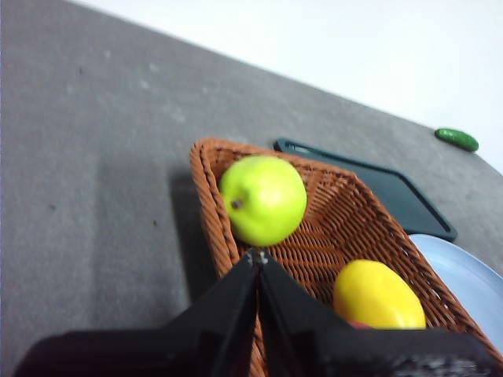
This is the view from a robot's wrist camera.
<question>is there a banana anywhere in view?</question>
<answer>No, I don't see a banana.</answer>
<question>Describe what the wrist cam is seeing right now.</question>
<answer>A brown basket sits on a dark grey speckled surface, holding a green apple-like fruit, a yellow lemon-like fruit and something pinkish-red that is mostly hidden. Behind it are a dark green flat item, part of a light blue round dish and a small green cucumber-like object near the far edge. Dark gripper fingers show at the bottom of the frame.</answer>
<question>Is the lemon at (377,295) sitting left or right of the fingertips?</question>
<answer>Right</answer>
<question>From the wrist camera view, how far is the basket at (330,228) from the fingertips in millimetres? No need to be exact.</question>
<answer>257mm</answer>
